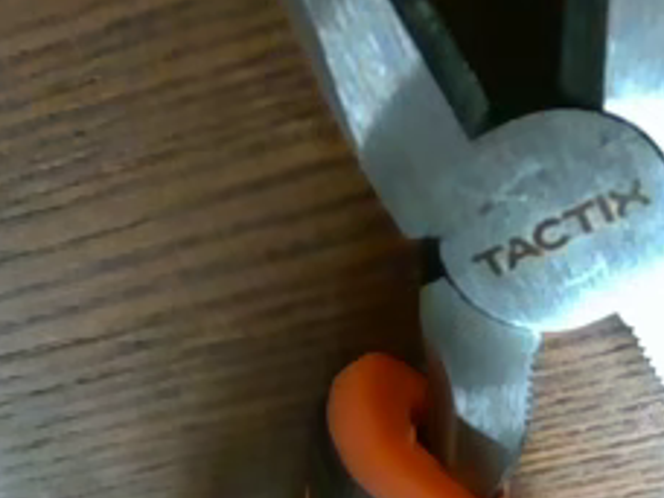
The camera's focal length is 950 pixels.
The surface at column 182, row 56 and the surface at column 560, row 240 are 3cm apart.
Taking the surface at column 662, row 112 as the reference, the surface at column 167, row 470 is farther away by 3cm.
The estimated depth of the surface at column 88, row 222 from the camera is 8cm.
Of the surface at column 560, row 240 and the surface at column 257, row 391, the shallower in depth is the surface at column 560, row 240.
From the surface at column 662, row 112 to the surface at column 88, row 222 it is 5cm.
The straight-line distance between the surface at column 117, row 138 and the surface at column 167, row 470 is 3cm.
